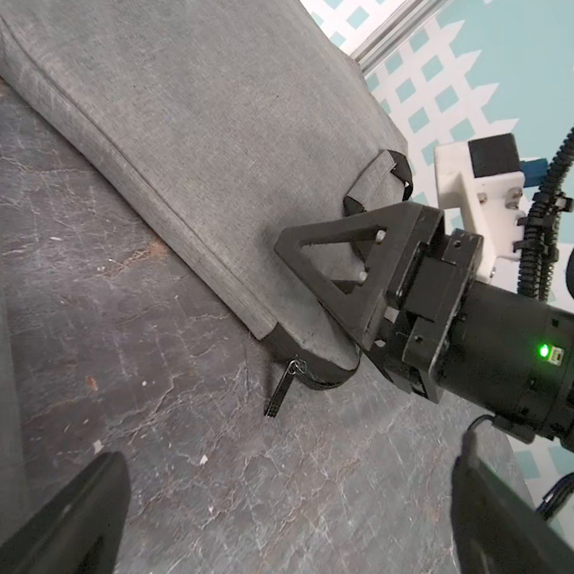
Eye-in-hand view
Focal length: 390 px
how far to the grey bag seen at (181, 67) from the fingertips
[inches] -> 9.6 inches.
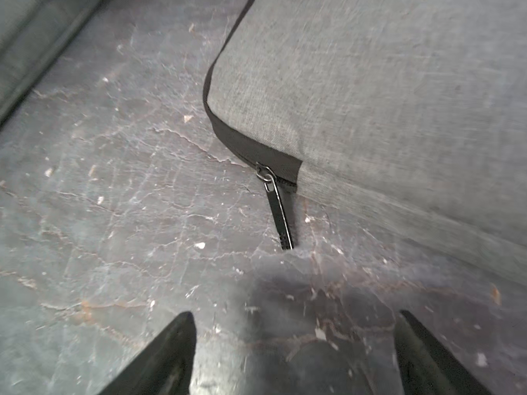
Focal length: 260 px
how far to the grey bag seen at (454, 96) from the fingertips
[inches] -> 4.2 inches.
